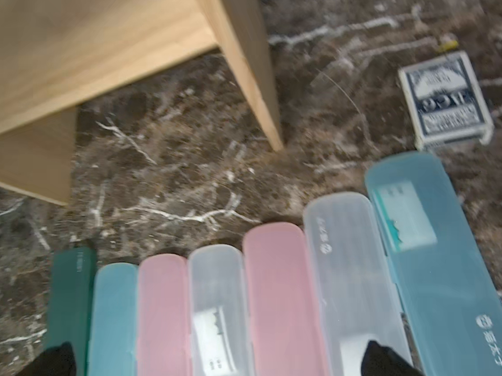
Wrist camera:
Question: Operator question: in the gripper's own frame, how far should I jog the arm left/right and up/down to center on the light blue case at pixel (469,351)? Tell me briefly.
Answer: Move the gripper 224 mm right and 150 mm down.

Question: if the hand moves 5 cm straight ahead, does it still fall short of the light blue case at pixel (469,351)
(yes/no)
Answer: yes

